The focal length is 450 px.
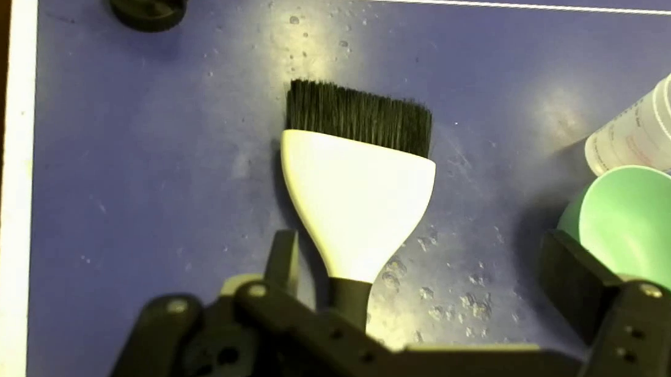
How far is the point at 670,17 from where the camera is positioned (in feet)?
2.11

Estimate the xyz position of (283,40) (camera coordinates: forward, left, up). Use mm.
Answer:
(456, 52, 150)

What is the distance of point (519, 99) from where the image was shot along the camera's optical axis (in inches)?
20.29

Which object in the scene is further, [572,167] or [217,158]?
[572,167]

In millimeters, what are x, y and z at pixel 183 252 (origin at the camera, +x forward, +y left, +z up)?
(361, 123, -51)

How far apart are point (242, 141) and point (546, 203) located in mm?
322

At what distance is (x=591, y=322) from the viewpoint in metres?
0.13

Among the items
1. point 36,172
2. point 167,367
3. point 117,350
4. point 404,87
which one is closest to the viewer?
point 167,367

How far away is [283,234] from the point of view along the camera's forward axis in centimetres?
14.8

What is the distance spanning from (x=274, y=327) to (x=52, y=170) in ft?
1.11

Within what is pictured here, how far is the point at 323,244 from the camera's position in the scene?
367mm

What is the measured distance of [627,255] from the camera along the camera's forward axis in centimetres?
46.6

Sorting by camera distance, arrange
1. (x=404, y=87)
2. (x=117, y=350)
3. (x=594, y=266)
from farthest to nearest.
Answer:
(x=404, y=87) → (x=117, y=350) → (x=594, y=266)

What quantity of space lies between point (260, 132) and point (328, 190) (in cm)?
8.9

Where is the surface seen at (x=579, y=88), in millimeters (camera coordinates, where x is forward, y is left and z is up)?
(549, -296, 121)

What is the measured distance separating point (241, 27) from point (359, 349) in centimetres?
42.0

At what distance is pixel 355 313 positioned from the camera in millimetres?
350

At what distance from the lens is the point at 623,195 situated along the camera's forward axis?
45.7cm

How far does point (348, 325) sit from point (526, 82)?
51.0cm

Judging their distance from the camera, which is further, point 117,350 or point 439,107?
point 439,107

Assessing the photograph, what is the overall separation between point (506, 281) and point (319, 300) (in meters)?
0.19

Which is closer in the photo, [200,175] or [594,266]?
[594,266]

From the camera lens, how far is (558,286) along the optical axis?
14.6 centimetres
